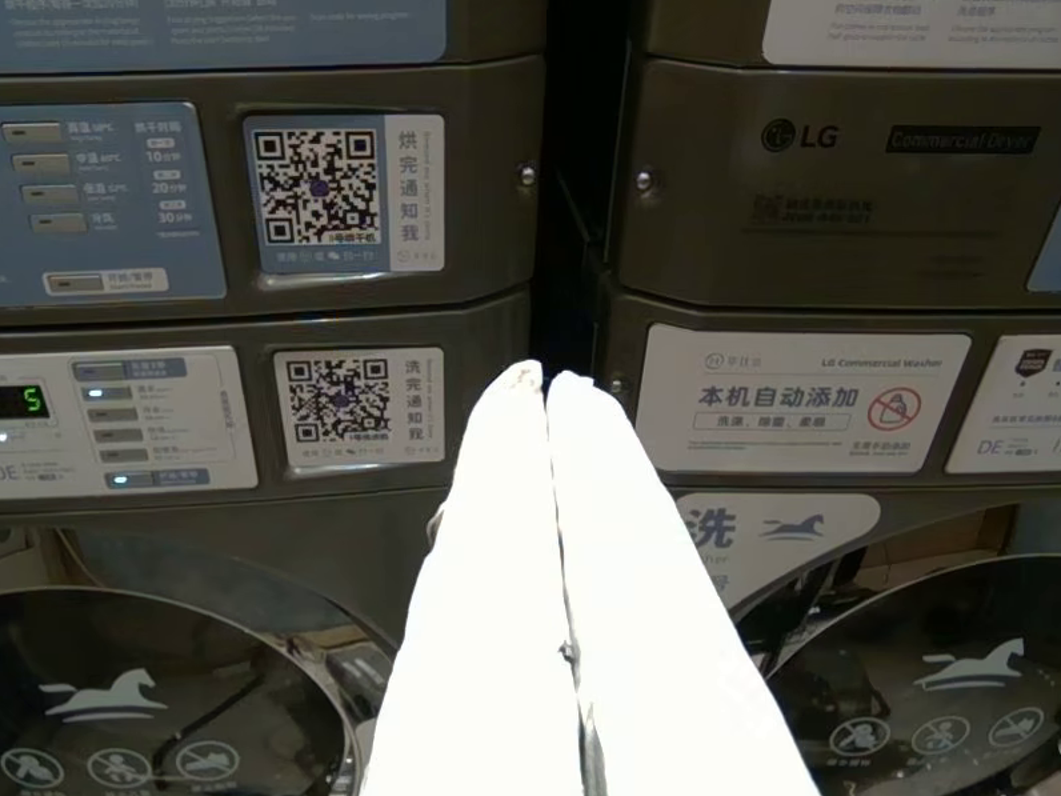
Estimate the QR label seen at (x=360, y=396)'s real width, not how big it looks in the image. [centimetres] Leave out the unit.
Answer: 9.9
